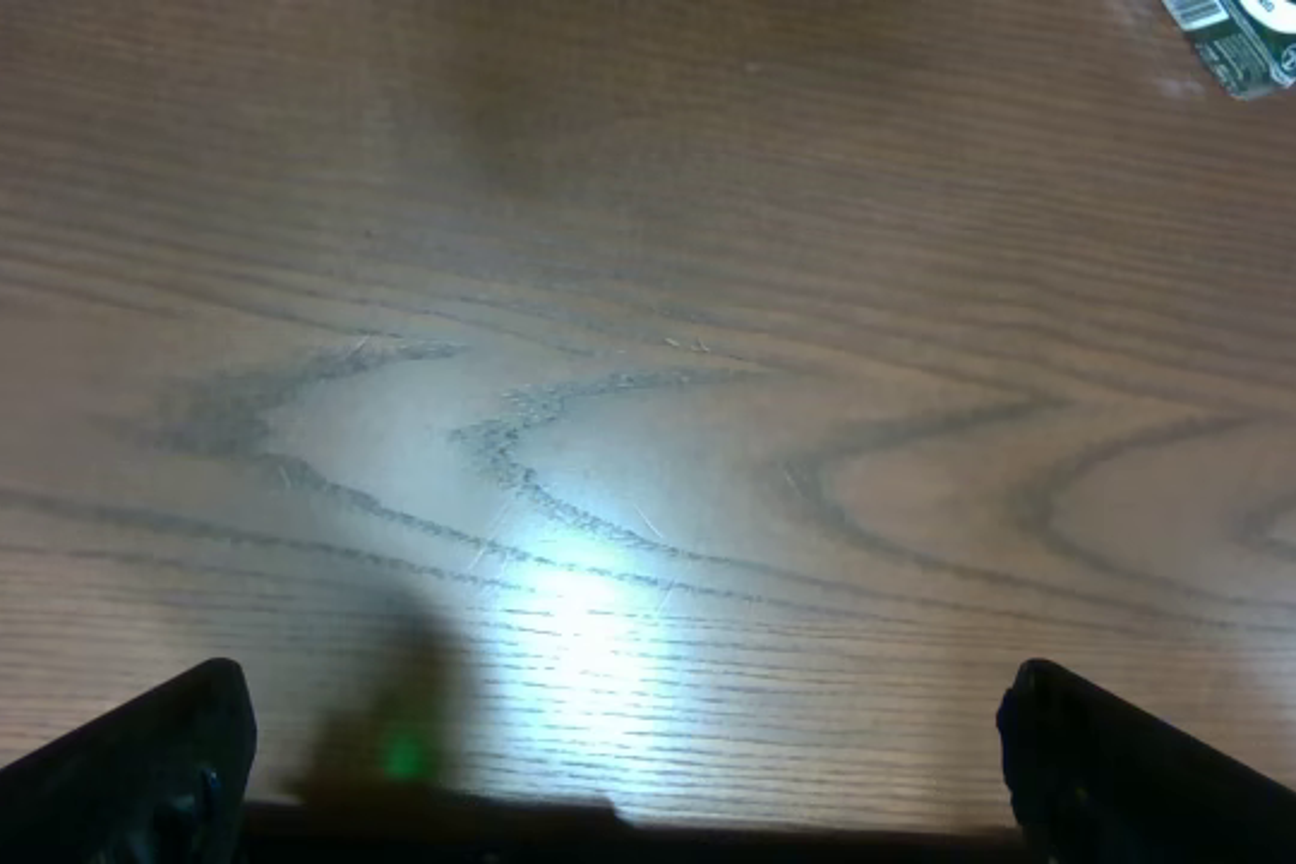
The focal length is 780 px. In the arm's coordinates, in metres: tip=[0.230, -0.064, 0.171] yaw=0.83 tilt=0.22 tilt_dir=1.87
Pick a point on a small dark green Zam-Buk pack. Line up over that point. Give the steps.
Small dark green Zam-Buk pack: at (1256, 37)
Where the gripper would land: (556, 393)
Offset right in the picture ≈ 0.225 m
Offset up in the picture ≈ 0.117 m
Picture right, in the arm's axes = (cos(yaw), sin(yaw)) = (cos(0.83), sin(0.83)) = (0.675, 0.738)
Picture up, in the arm's axes = (-sin(yaw), cos(yaw)) = (-0.738, 0.675)
Move = offset right × picture right + offset up × picture up = 0.225 × (0.675, 0.738) + 0.117 × (-0.738, 0.675) = (0.066, 0.245) m
Goal = tip + move = (0.230, -0.064) + (0.066, 0.245) = (0.296, 0.181) m
Distance to move = √(0.066² + 0.245²) = 0.254 m
Lined up already (within 0.02 m)? 0.254 ≥ 0.02, so no
